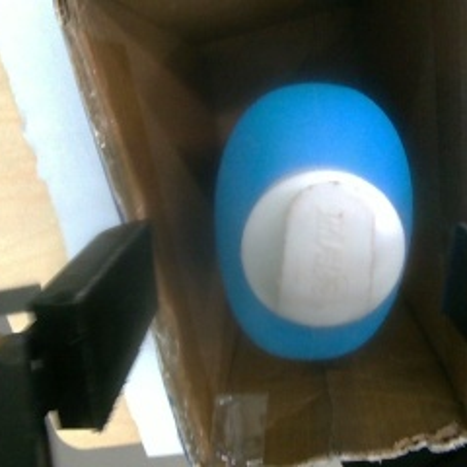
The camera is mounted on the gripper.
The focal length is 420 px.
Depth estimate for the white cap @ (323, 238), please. Approximately 7.9cm.
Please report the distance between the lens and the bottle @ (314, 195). Estimated at 7.8cm.
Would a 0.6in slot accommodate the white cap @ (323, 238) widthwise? No.
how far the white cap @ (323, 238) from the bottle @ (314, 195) approx 0.8cm
